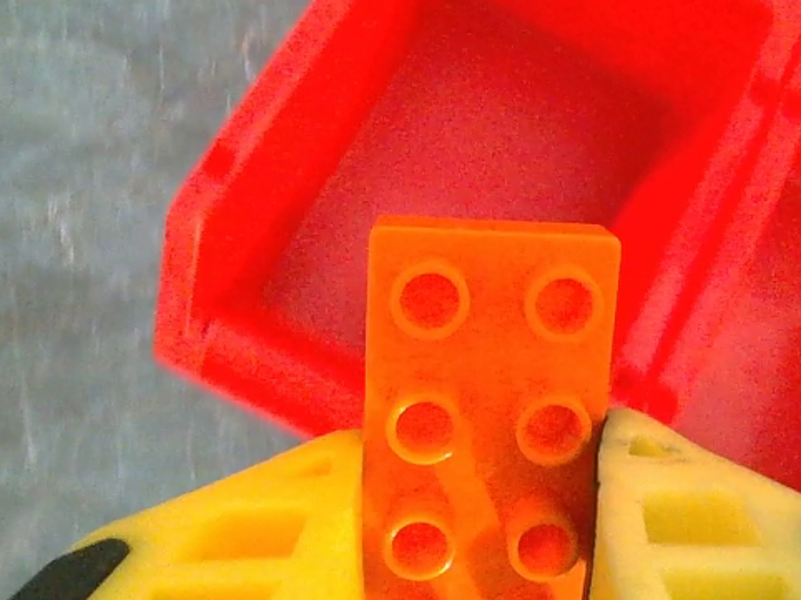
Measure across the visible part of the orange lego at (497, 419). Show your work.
Physical size ≈ 3.0 cm
Edges: (364, 414), (600, 424)
Apparent size = √((600 − 364)² + (424 − 414)²) = 236 px
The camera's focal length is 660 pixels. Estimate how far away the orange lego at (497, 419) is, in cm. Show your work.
Distance from the camera = focal length × physical size ÷ apparent size = 660 × 3.0 ÷ 236 = 8.4 cm
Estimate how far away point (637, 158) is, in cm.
25.1
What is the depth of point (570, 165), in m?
0.25
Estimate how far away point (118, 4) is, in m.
0.24
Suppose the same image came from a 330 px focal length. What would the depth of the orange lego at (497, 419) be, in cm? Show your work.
Distance from the camera = focal length × physical size ÷ apparent size = 330 × 3.0 ÷ 236 = 4.2 cm
